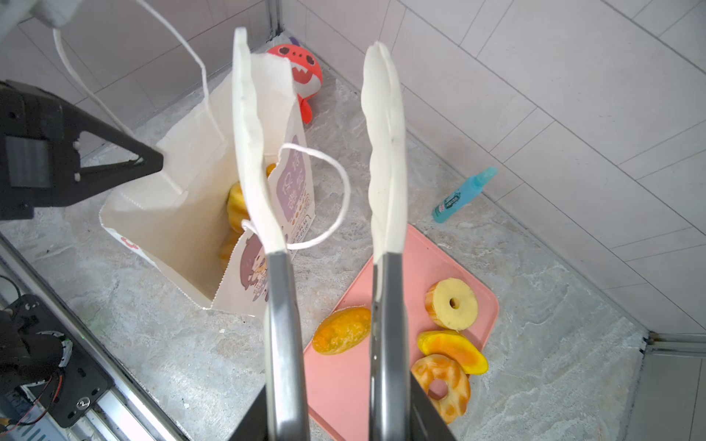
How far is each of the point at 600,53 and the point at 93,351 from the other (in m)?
0.86

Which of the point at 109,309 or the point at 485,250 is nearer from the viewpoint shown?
the point at 109,309

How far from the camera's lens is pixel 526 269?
21.96 inches

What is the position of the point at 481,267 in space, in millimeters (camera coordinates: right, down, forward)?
(309, 60, 542)

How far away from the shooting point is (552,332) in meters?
0.52

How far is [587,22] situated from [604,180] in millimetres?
249

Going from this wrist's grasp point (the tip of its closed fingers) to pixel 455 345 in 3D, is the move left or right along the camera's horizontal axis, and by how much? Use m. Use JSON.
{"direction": "right", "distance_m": 0.206}

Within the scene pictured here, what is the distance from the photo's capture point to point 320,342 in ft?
1.28

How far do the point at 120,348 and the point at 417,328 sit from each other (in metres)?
0.51

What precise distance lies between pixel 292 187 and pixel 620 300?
2.549 feet

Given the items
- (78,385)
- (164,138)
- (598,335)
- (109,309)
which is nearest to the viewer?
(164,138)

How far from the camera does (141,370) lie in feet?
1.30

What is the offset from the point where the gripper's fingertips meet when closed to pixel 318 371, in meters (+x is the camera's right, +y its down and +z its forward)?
(-0.036, 0.164, 0.335)

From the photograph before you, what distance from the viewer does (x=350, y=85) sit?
0.64 metres

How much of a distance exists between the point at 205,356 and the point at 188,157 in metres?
0.31

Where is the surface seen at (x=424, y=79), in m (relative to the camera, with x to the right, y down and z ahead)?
(0.182, -0.319, 0.530)

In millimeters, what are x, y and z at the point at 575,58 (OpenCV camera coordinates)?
(350, -251, 370)

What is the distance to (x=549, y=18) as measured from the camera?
1.180ft

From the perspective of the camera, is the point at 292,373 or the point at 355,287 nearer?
the point at 292,373

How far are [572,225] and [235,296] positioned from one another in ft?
2.23

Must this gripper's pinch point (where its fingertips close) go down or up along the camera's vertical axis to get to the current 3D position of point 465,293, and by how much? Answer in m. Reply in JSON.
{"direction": "down", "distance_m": 0.046}

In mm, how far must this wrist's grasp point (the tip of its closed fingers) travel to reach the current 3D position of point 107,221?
236

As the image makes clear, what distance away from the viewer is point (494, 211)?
0.59 metres

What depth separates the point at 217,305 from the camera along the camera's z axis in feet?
0.67

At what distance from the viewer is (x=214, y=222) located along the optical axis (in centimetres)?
37.0

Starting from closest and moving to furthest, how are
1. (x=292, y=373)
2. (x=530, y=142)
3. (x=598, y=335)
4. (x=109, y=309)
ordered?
(x=292, y=373)
(x=109, y=309)
(x=530, y=142)
(x=598, y=335)
